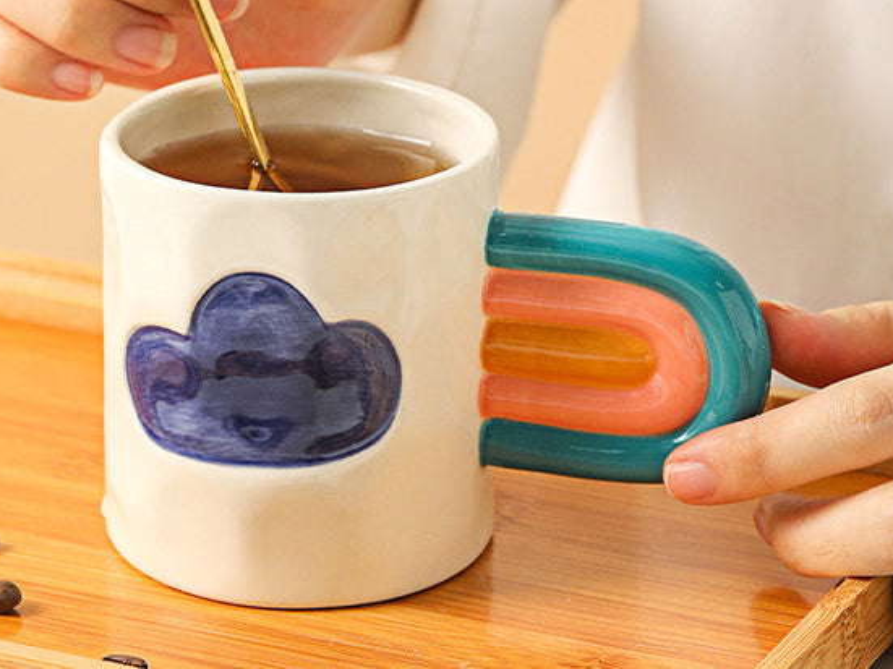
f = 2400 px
Query: how wide would u say the ceramic mug seen at <378, 352> is
I need it in m.
Result: 0.136
Query: What is the maximum extent of the mug rim? I need it in m.
Result: 0.086
Query: Please tell me the depth of the gold spoon seen at <213, 38> as seen from the camera. I need it in m.
Result: 0.523
